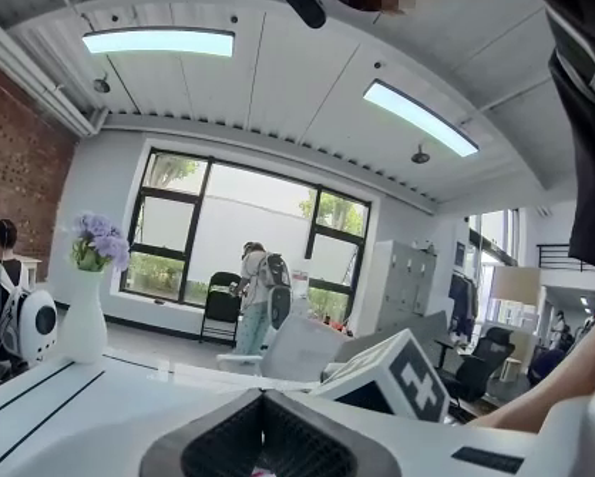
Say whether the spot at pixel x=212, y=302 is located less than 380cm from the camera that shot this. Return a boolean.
true
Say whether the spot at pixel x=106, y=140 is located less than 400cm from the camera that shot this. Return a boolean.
true
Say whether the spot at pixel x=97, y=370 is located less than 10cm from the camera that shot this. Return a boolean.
false
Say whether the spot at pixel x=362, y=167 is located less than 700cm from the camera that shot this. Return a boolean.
true
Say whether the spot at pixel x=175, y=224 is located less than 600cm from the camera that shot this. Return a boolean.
true
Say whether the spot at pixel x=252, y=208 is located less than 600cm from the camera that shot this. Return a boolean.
true
